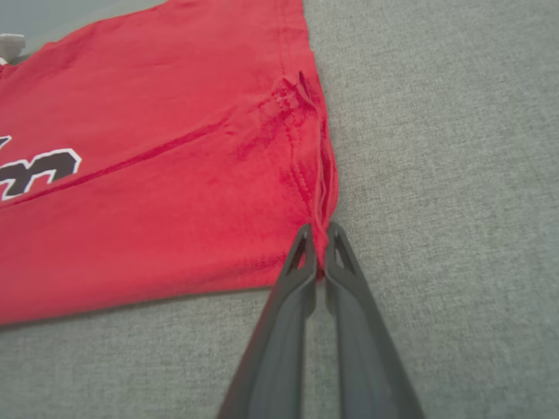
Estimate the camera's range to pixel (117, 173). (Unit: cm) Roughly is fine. Its depth is about 16 centimeters.
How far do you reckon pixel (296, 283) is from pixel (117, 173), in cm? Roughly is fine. About 12 centimeters, straight-line.
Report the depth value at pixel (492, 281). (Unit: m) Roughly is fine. Somewhere near 0.09 meters.
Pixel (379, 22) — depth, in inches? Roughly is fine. 6 inches, roughly.
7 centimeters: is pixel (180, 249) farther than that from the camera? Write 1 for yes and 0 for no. 1
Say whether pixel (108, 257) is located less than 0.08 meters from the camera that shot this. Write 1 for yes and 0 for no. 0
